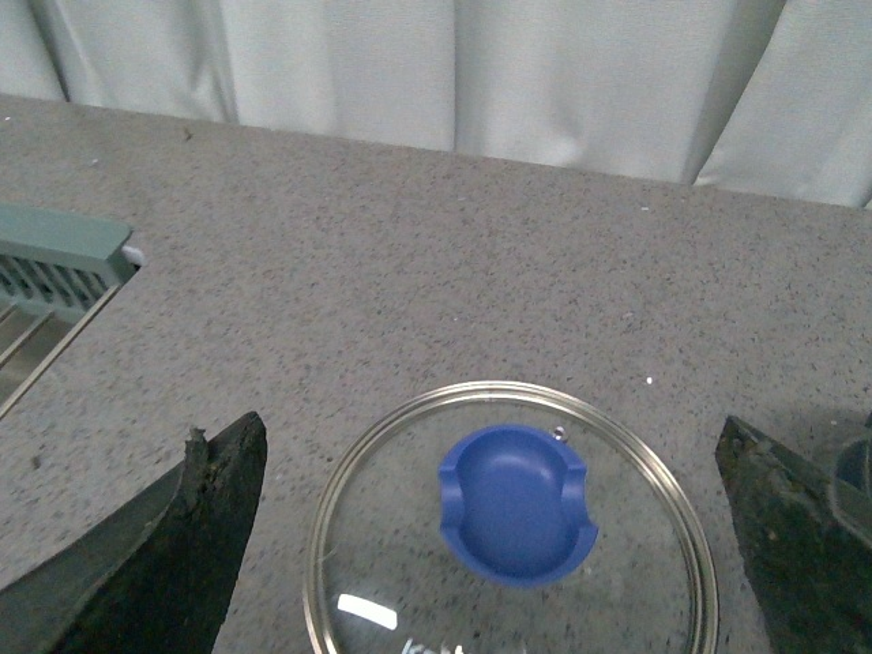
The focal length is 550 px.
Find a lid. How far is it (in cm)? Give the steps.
Position in the image: (356, 544)
Edge pixels: (315, 517), (695, 517)
Size in the image = 695 - 315 = 380 px
Actual size ≈ 16.6 cm
Depth = focal length × actual size / size in the image = 550 × 16.6 / 380 = 24.0 cm
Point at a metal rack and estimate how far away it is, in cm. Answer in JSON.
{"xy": [53, 271], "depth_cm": 38.3}
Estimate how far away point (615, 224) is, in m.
0.390
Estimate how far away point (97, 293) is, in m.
0.383
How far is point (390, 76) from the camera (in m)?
0.420
